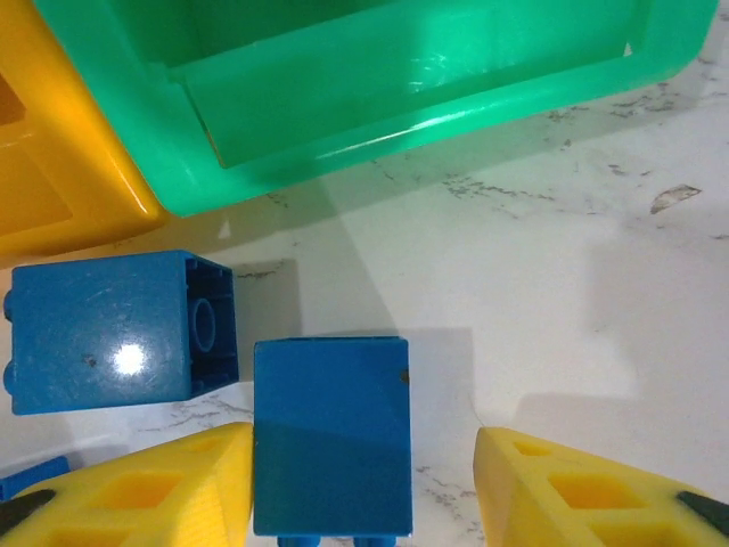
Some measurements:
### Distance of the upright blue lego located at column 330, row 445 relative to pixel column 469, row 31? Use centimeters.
8.4 centimeters

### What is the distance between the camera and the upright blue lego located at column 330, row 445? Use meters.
0.087 meters

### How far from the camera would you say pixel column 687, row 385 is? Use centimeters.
11.7 centimeters

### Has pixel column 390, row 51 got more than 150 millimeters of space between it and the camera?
No

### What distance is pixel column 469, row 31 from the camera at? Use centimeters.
8.5 centimeters

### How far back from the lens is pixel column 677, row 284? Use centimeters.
12.0 centimeters

